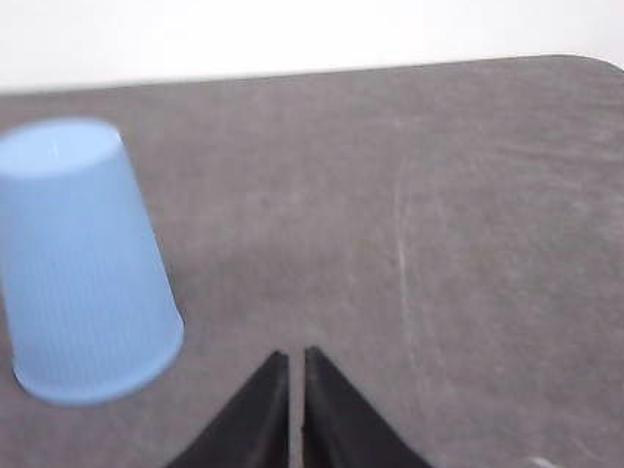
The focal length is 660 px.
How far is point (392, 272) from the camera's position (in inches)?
15.02

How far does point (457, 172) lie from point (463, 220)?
73 mm

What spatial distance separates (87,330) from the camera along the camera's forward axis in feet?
0.948

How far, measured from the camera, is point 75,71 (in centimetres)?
68.5

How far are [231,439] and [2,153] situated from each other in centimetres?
23.0

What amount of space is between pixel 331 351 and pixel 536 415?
0.314ft

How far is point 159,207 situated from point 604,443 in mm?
306

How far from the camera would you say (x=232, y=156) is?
1.730 feet

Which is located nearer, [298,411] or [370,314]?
[298,411]

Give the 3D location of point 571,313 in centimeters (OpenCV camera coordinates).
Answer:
(13.3, 4.0, 34.7)

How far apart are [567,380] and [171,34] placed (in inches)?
20.89

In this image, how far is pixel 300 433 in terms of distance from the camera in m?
0.274

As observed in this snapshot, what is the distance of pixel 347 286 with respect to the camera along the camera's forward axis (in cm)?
37.1

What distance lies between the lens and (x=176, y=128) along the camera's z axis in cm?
58.1

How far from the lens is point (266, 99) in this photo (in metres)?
0.638

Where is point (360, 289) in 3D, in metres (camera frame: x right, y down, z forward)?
(0.027, 0.031, 0.368)

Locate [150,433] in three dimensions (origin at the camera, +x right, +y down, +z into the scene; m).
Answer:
(-0.069, 0.085, 0.285)

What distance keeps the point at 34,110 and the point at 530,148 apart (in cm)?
45.3

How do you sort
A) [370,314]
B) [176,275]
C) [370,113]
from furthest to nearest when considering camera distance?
[370,113]
[176,275]
[370,314]

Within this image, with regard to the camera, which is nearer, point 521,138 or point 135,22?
point 521,138

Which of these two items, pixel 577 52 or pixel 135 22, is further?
pixel 577 52

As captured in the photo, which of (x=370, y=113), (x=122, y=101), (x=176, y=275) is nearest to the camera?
(x=176, y=275)

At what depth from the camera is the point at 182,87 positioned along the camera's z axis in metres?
0.677
